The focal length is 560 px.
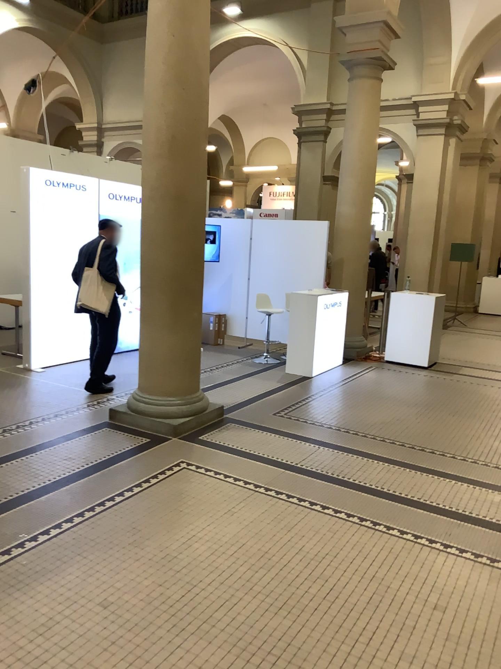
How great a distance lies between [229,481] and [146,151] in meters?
2.52

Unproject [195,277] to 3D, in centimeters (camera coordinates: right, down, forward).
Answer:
(-46, -45, 457)

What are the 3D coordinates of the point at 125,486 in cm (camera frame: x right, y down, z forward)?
(-80, 97, 354)

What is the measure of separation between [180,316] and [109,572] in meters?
2.31

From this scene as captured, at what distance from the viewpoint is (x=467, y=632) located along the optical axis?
2.36 meters

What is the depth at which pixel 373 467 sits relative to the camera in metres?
4.05

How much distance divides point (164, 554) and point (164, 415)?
1.82 metres

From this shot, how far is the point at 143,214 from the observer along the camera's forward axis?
4375 millimetres

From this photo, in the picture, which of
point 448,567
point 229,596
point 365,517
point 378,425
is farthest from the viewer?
point 378,425

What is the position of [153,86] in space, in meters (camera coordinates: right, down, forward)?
(-0.73, -1.85, 4.18)

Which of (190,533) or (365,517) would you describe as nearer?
(190,533)

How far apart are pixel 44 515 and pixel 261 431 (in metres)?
2.01

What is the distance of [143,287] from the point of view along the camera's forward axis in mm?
4488

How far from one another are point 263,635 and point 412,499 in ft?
5.38

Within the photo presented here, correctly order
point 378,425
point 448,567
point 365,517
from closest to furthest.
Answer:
1. point 448,567
2. point 365,517
3. point 378,425

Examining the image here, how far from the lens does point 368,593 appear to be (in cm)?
258

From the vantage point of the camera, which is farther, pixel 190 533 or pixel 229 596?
pixel 190 533

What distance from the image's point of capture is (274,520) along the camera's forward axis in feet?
10.5

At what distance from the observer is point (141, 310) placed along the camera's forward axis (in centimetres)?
453

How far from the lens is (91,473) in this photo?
3.70m

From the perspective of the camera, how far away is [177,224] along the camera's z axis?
4434mm

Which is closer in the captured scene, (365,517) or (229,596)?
(229,596)

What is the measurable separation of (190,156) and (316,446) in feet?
8.17
